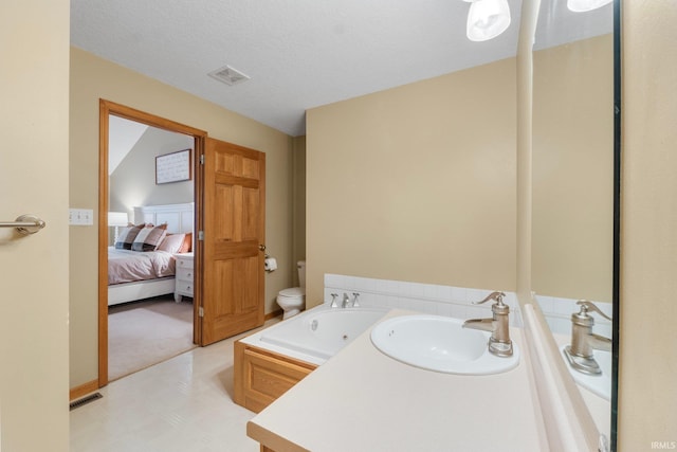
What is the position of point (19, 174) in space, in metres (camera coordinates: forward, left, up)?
(0.90, 1.05, 0.17)

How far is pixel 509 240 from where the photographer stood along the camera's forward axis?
1944 millimetres

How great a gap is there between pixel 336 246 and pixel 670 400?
249 centimetres

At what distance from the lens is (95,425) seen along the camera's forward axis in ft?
5.19

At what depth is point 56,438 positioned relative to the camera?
0.98 metres

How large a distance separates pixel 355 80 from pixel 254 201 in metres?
1.63

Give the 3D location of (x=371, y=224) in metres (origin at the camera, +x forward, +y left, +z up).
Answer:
(2.50, -0.30, 0.01)

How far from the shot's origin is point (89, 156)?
1.91 meters

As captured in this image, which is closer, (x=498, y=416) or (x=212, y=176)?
(x=498, y=416)

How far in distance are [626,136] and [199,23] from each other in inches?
82.8

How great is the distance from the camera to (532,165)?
0.96m

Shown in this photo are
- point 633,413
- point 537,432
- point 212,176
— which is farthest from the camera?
point 212,176

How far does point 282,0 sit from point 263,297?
2.71 m

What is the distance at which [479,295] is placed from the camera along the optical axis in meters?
2.03

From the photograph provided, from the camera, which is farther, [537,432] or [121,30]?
[121,30]

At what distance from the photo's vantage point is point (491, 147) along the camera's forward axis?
201cm

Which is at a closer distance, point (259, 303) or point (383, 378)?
point (383, 378)

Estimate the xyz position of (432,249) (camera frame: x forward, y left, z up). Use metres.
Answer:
(2.23, -0.76, -0.19)

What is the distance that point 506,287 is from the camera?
6.45 feet

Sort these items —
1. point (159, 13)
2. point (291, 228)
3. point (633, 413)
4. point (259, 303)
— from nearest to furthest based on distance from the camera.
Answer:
point (633, 413), point (159, 13), point (259, 303), point (291, 228)

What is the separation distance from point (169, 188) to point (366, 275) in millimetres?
4203

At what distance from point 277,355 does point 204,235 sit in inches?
57.7

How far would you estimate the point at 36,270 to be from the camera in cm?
93
